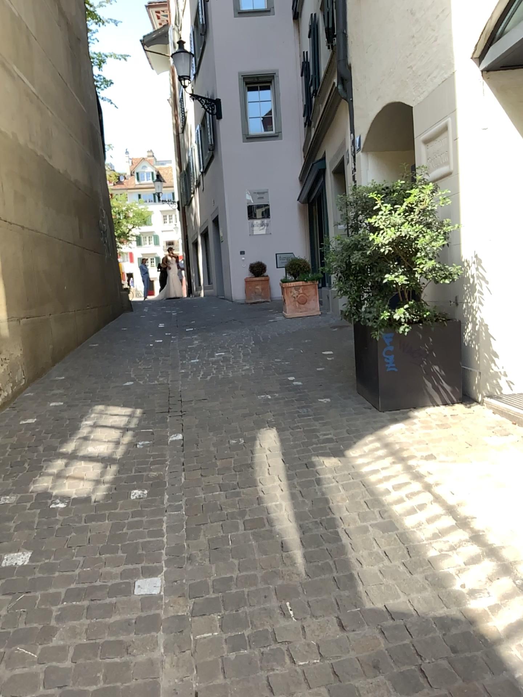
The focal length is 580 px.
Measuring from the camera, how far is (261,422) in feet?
13.7

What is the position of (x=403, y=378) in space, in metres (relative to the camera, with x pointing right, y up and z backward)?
(0.99, -0.22, -4.11)

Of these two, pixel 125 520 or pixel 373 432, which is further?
pixel 373 432

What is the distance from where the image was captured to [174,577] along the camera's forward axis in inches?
94.0

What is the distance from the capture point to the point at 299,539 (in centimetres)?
258

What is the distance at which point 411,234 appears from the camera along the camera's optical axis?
375 cm

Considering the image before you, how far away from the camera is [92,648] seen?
2004mm

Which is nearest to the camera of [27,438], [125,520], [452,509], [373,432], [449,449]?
[452,509]

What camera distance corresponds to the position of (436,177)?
4547 mm

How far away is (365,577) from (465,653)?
49cm

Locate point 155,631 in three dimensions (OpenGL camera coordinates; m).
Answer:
(-0.38, -1.02, -2.08)

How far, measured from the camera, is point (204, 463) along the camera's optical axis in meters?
3.52

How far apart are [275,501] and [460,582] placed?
1.03 metres

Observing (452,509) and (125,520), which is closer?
(452,509)

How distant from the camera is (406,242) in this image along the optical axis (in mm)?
3863

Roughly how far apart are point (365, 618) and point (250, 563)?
0.56 meters

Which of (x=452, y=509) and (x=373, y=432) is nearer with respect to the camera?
(x=452, y=509)

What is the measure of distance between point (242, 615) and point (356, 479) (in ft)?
3.76

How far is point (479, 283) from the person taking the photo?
407 centimetres

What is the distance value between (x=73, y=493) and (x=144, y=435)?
0.92 m

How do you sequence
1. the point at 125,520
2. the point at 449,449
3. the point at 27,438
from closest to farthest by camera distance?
the point at 125,520 < the point at 449,449 < the point at 27,438

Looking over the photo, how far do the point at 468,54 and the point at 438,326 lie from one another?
6.10ft

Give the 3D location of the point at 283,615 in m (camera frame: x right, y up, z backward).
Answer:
(0.08, -0.97, -2.12)
